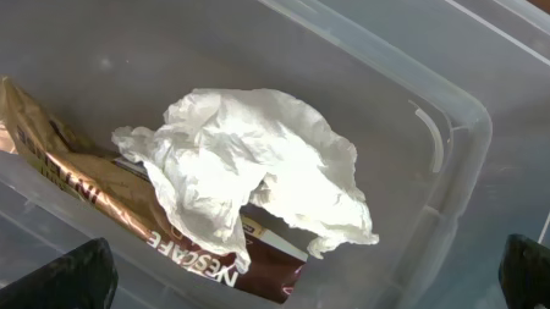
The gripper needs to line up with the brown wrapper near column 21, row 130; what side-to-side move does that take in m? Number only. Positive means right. -0.137
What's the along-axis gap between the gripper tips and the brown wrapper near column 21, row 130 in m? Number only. 0.094
